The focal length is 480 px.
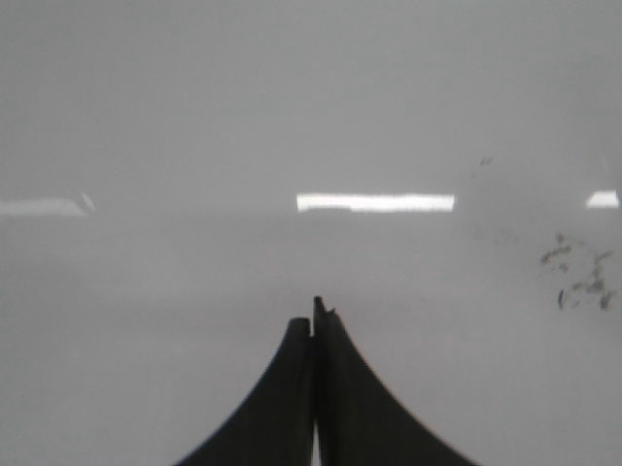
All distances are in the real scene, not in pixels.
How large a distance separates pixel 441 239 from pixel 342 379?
0.979 feet

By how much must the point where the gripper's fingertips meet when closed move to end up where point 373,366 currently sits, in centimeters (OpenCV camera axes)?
(4.8, 8.0, 25.4)

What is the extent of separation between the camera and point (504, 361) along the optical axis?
36.8cm

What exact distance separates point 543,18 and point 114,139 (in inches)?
13.26

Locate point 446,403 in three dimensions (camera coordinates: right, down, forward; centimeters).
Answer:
(10.6, 13.9, 37.0)

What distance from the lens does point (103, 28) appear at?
1.227 feet

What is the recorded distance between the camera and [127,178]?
1.231 ft

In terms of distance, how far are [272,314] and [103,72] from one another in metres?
0.229

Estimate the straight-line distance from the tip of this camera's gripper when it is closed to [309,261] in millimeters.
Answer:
254

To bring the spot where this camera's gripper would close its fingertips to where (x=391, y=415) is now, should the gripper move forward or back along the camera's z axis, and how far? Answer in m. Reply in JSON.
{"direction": "back", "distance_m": 0.043}

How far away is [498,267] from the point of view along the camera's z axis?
365mm

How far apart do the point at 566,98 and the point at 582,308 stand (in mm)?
157

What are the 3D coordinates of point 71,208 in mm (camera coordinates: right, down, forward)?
(-185, -11, 378)

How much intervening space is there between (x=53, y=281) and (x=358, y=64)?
0.291m

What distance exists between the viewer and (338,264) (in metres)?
0.370

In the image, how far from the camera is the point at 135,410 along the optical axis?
38.0cm

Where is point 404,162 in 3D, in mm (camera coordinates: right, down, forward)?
(74, -45, 365)

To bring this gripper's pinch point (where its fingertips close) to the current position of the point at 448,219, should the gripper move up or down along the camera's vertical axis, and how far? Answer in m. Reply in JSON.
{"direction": "up", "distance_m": 0.034}

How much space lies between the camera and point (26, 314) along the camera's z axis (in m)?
0.382

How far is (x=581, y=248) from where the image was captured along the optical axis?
362 mm

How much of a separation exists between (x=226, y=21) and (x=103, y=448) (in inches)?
13.67

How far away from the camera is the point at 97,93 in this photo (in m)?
0.374
